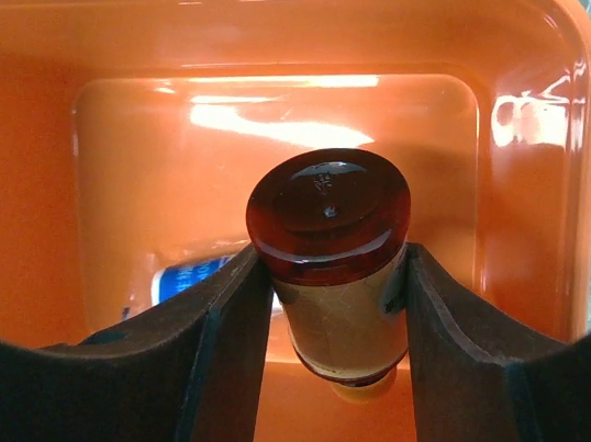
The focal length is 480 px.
How wide is the brown bottle where the fingers would close on it? Answer: about 1.4 in
The brown bottle — how long is it? Answer: about 2.9 in
Along the viewing direction, how far away is the brown bottle? Answer: about 5.0 in
